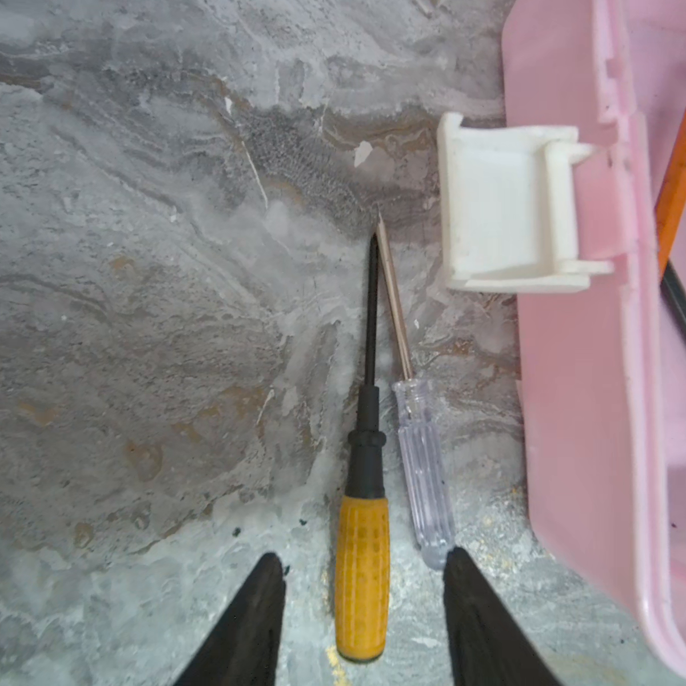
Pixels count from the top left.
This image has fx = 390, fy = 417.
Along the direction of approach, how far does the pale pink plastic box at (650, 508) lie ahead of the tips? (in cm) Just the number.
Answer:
1.8
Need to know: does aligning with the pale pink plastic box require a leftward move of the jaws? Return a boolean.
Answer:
false
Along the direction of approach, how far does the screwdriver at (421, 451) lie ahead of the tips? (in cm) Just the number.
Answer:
6.7
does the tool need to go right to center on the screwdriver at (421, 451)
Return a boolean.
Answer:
true
